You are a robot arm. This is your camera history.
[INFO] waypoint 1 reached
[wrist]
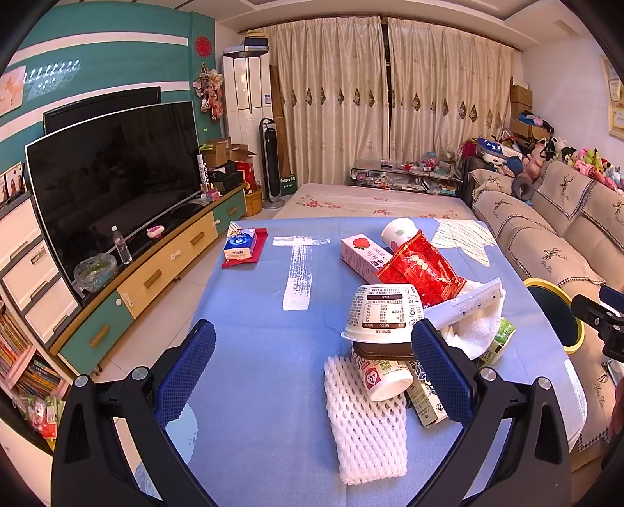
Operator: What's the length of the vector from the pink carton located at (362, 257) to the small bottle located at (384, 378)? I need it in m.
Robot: 0.204
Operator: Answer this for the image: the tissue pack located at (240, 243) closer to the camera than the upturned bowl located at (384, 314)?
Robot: No
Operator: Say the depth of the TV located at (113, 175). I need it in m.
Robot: 1.031
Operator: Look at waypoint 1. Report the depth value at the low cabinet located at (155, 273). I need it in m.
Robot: 1.214
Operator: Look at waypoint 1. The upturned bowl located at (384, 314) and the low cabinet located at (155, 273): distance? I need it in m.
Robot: 1.408
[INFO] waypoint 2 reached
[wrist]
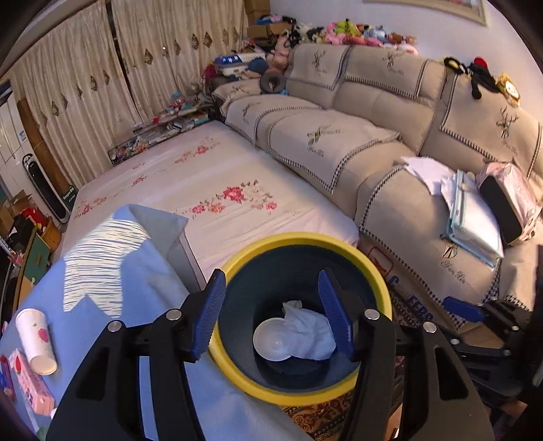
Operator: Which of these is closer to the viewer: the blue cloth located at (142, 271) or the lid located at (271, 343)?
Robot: blue cloth
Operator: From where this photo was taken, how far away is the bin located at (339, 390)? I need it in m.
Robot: 0.152
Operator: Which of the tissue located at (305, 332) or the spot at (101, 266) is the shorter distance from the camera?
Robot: spot at (101, 266)
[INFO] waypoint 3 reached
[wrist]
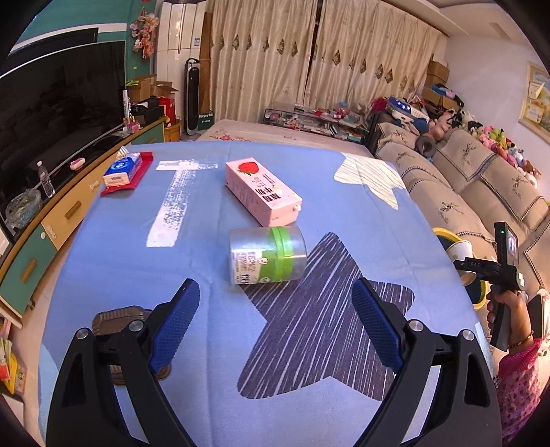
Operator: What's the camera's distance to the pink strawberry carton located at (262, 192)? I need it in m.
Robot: 0.252
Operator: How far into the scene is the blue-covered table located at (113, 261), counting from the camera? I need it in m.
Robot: 0.187
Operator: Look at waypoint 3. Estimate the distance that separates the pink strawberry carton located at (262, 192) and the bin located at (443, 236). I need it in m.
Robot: 0.463
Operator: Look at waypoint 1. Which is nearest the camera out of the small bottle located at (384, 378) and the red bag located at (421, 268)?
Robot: small bottle
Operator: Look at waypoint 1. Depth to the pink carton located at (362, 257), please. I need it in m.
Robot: 0.366
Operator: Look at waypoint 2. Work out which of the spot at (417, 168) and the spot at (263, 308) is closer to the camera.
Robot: spot at (263, 308)
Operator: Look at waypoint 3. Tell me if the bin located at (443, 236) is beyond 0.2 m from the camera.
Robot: Yes
